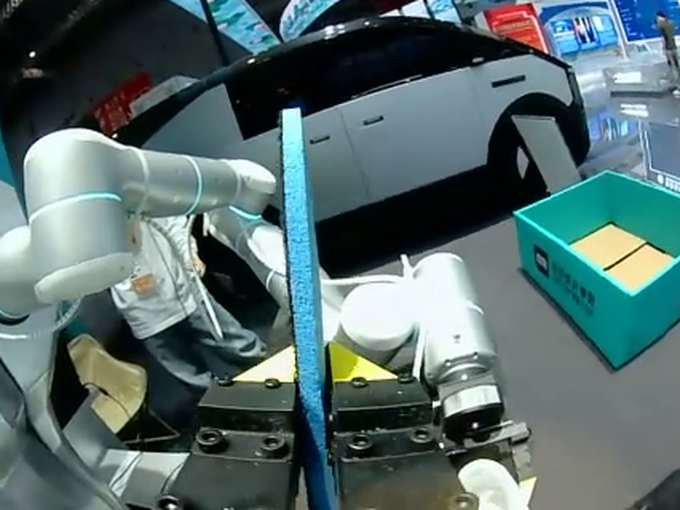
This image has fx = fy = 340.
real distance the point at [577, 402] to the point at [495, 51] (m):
2.73
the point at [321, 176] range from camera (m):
2.53
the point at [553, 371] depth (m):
0.43
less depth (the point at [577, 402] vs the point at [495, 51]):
point at [577, 402]
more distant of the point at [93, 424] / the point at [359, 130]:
point at [359, 130]
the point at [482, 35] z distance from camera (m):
2.13
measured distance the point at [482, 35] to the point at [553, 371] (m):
2.69
